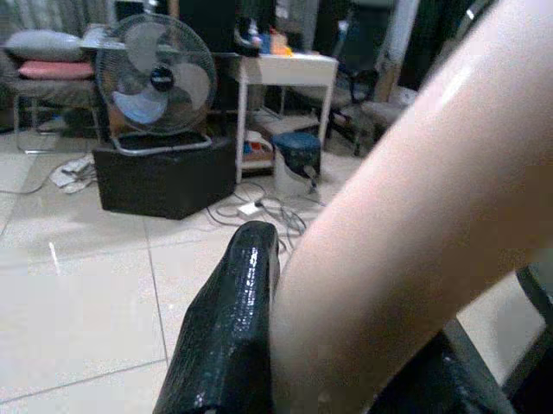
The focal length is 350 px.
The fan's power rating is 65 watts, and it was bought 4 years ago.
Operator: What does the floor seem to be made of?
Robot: The floor seems to be made of pale, shiny tiles.
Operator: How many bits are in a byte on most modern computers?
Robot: Eight bits
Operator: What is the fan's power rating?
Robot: 65 watts
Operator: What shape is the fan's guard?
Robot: Round
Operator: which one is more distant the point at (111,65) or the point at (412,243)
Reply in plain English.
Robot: Of the point at (111,65) and the point at (412,243), the camera is farther from the point at (111,65).
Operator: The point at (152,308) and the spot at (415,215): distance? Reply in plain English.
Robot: The real-world distance between the point at (152,308) and the spot at (415,215) is approximately 106.3 centimetres.
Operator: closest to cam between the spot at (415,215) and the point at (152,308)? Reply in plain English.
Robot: For the spot at (415,215) versus the point at (152,308), closer to the camera is the spot at (415,215).
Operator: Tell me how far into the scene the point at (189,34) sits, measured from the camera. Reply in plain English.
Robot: The z-distance from the camera to the point at (189,34) is 119.7 centimetres.
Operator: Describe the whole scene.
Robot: This is a cluttered room with a fan standing on a dark box, a white desk with things on it, and chairs around the back. Cables lie across the pale floor, and cushions are piled on a seat at the left. A blurry bare limb and a shiny black object fill much of the foreground.
